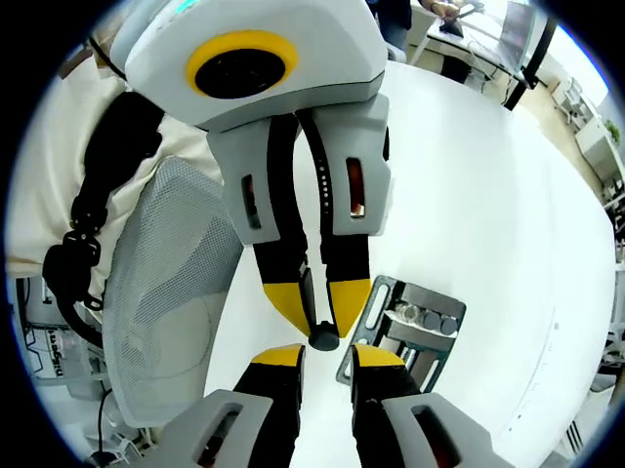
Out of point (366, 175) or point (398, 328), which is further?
point (398, 328)

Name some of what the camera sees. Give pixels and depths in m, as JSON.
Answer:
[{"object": "vise", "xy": [422, 314], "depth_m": 0.195}, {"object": "rubber stopper", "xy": [322, 337], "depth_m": 0.112}]

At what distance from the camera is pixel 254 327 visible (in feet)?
0.86

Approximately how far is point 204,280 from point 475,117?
597mm

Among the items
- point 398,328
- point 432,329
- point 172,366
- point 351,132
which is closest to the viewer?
point 351,132

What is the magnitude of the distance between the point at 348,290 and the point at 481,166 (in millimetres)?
348

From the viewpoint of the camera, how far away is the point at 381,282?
0.804 feet

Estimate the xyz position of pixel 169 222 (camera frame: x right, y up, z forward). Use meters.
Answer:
(-0.194, 0.032, 0.207)

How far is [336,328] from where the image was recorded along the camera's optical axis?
0.370 ft

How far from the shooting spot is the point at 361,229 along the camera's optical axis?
0.283ft

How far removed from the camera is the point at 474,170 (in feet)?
0.85

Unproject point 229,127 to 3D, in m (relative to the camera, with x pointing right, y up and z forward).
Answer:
(-0.041, 0.053, 0.072)

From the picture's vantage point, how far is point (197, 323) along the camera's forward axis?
0.29 metres

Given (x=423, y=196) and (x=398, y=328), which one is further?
(x=423, y=196)

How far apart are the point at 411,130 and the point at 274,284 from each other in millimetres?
334

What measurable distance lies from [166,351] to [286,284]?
0.30 m

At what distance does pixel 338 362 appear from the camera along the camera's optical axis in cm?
24.0

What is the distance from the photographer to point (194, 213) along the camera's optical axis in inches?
9.04
